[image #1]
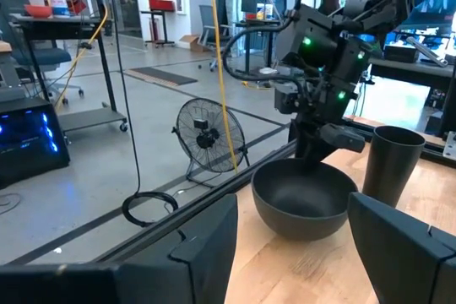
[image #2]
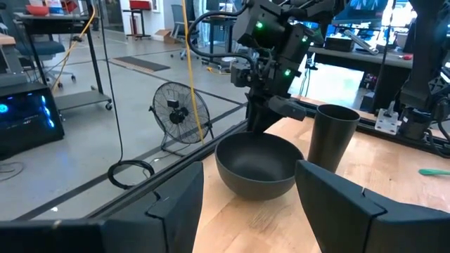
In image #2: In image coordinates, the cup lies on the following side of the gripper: right.
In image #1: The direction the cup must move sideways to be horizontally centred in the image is left.
